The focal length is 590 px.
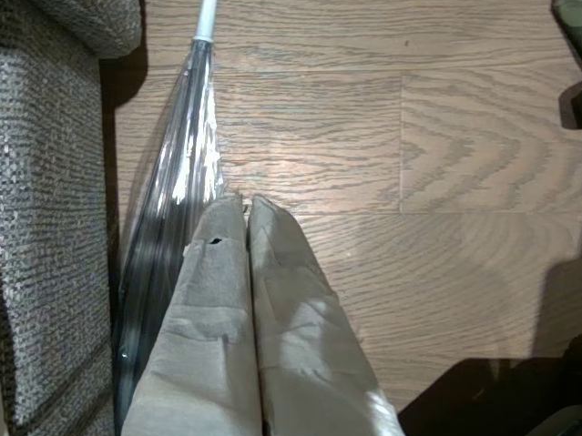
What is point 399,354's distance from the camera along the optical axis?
1.908 feet

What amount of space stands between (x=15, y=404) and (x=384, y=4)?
0.471 meters

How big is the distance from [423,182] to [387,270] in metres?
0.088

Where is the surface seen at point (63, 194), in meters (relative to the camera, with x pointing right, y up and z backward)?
(-0.123, 0.013, -0.304)

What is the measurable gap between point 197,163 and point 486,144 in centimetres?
26.5

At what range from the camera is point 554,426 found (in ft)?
1.325

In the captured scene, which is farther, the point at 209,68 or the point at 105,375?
the point at 209,68

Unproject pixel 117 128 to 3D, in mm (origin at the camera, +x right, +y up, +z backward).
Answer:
(-163, 83, -539)

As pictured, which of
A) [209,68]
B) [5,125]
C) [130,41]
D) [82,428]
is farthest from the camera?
[209,68]

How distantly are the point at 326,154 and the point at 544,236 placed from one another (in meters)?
0.214

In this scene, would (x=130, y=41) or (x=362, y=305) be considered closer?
(x=130, y=41)

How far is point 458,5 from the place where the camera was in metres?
0.574

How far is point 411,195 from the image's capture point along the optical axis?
0.576m

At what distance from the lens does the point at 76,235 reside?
33.3 cm

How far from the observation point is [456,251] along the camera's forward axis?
1.915 feet

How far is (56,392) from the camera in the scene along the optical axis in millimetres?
281

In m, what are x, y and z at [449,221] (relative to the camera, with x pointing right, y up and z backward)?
(0.141, -0.005, -0.582)

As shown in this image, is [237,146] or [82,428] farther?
[237,146]

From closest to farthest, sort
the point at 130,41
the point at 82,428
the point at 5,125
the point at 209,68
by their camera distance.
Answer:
the point at 5,125, the point at 82,428, the point at 130,41, the point at 209,68

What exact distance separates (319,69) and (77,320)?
33.7 centimetres

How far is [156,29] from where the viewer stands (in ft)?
1.778

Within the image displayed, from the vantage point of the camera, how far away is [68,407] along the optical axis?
11.99 inches

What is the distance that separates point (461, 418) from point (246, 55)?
39.7cm
